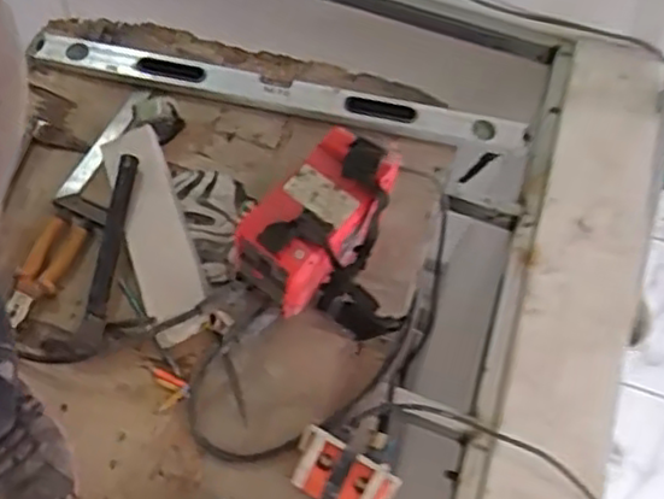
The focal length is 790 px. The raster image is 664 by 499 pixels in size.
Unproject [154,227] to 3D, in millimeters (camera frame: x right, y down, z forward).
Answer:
(-243, -32, 1058)

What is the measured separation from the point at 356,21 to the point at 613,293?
61.4cm

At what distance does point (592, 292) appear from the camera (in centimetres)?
111.4

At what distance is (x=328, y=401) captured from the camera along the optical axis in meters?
0.99

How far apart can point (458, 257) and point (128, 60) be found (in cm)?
105.6

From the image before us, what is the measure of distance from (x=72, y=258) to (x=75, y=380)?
160 millimetres

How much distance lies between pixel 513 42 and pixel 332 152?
521 millimetres

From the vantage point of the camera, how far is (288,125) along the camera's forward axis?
1149mm

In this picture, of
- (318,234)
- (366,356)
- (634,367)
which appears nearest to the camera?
(318,234)

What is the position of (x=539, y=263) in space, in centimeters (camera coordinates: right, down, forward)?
(27.8, 1.4, 112.2)

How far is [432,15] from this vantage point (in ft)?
4.29

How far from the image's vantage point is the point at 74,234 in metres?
1.02

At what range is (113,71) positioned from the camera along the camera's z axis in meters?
1.14

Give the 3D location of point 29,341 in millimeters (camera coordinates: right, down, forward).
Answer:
(-378, 113, 962)

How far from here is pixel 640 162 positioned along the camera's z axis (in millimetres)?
1213

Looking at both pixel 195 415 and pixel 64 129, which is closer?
pixel 195 415

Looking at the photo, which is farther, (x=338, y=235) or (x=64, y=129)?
(x=64, y=129)

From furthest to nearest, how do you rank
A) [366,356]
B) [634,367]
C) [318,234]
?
[634,367], [366,356], [318,234]

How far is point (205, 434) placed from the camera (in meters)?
0.95

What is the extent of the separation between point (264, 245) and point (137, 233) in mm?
245

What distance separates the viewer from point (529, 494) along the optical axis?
98.7 centimetres

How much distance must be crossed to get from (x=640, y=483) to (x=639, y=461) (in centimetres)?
4.4

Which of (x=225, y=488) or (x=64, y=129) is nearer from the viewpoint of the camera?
(x=225, y=488)
